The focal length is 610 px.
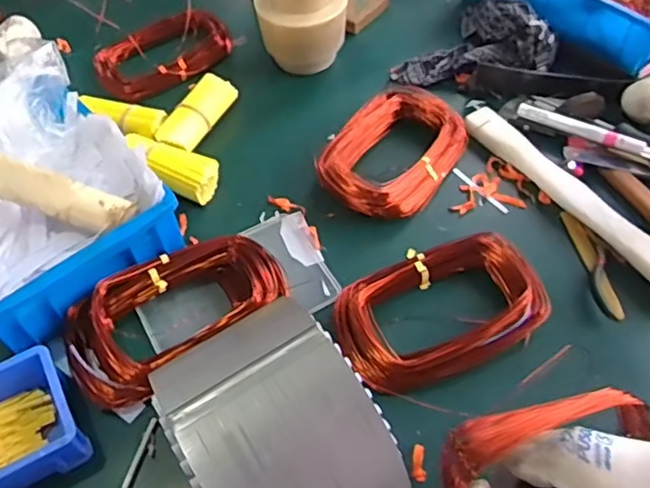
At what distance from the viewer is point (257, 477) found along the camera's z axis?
32.3 centimetres

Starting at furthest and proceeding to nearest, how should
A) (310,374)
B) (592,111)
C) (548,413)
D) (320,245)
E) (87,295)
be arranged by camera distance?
(592,111), (320,245), (87,295), (548,413), (310,374)

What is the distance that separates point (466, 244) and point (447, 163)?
0.400 feet

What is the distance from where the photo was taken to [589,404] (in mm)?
444

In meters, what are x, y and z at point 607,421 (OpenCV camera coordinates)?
(0.206, 0.129, 0.446)

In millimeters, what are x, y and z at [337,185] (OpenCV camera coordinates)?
(14, -63, 659)

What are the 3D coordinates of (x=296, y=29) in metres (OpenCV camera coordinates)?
(-0.034, -0.257, 0.734)

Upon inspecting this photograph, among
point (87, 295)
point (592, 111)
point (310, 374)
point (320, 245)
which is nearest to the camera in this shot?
point (310, 374)

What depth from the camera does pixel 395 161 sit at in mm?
706

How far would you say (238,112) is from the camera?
2.562ft

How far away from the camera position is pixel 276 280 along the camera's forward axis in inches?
23.22

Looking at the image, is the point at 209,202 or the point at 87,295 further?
the point at 209,202

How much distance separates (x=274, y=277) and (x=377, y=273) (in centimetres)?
9.9

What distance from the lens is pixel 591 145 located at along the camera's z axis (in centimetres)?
70.0

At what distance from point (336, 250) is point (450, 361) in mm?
168

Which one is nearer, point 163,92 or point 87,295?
point 87,295

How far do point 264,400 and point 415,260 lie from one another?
0.296 metres

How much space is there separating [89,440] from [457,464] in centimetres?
31.4

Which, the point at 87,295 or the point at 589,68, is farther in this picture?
the point at 589,68

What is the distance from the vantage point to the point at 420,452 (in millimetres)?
512

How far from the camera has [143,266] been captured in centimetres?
59.2

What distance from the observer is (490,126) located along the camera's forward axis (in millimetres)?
695

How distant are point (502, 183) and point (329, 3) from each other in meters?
0.305
